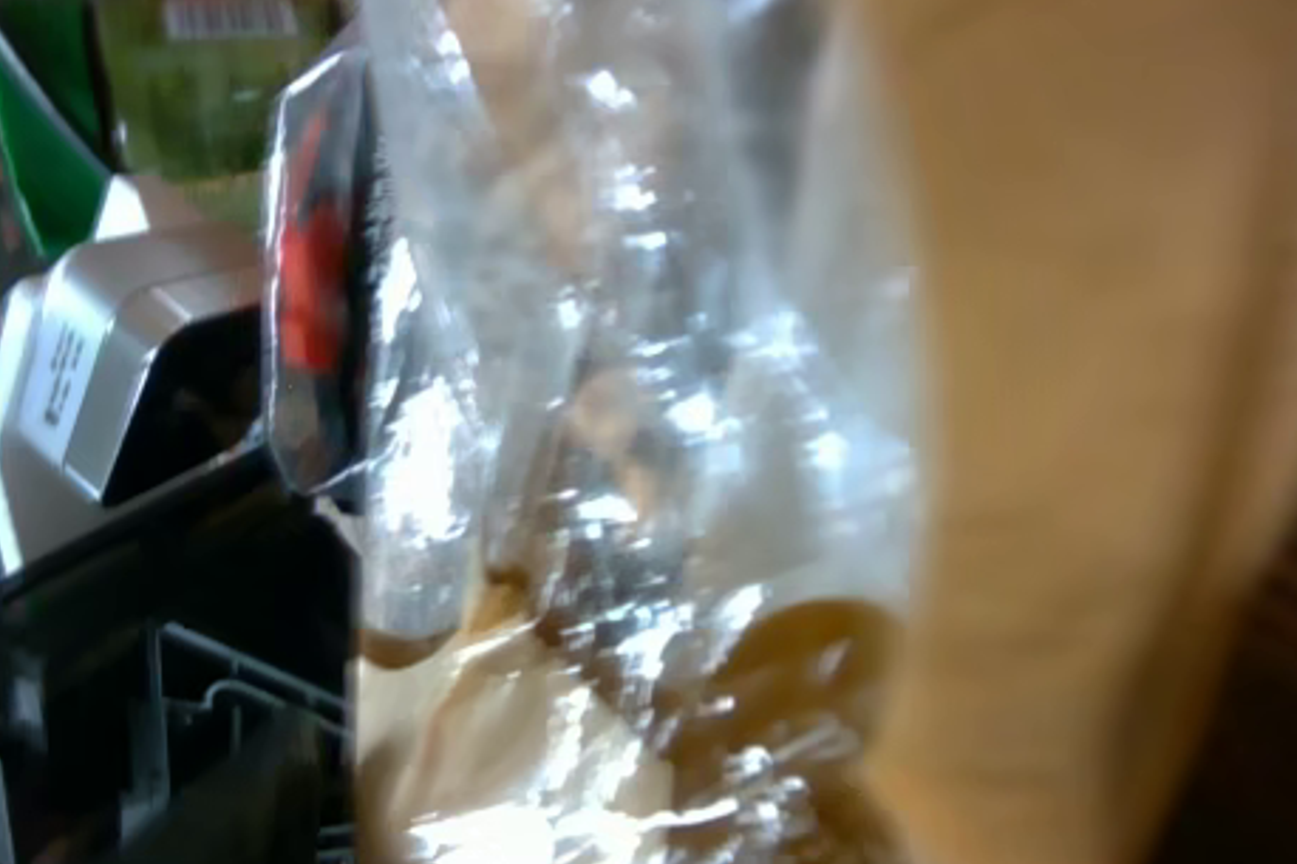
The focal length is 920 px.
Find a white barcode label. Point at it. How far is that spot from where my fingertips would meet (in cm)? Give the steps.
Where the fingertips would meet: pixel (535, 748), depth ≈ 9.5 cm
White barcode label: pixel (202, 18), depth ≈ 22.3 cm
Ahead = object depth - fingertip depth = 22.3 - 9.5 = 12.8 cm
Right of the fingertips ≈ -8.2 cm
Down from the fingertips ≈ -13.1 cm
Total distance = √(ahead² + right² + down²) = √(12.8² + (-8.2)² + (-13.1)²) = 20.1 cm
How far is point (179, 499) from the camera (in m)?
0.187
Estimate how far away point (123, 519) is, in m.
0.179
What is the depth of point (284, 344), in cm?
15.4
